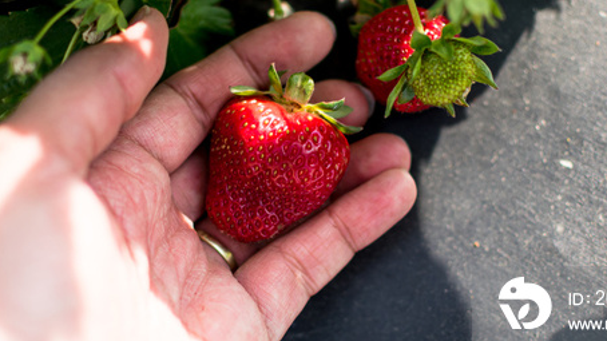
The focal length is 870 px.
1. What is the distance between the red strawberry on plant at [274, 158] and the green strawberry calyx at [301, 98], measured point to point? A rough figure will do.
2 cm.
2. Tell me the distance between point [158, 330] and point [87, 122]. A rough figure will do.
7 cm.
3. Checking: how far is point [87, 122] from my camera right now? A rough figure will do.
22 cm.
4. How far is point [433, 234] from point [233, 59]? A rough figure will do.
9 cm.
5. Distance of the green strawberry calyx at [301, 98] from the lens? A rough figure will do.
26 cm.
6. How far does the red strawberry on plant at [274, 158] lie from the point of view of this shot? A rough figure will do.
25 cm.
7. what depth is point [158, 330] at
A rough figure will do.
24 cm.
